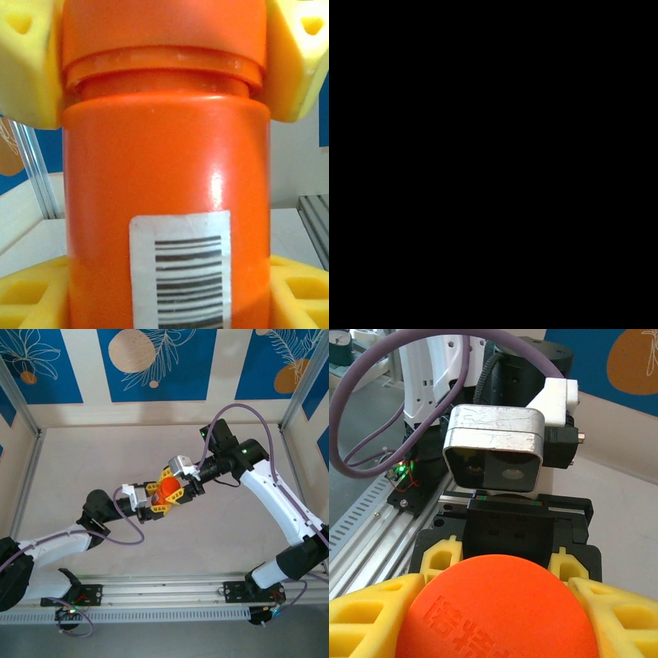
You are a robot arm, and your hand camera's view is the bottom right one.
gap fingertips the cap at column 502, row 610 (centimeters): 2.7
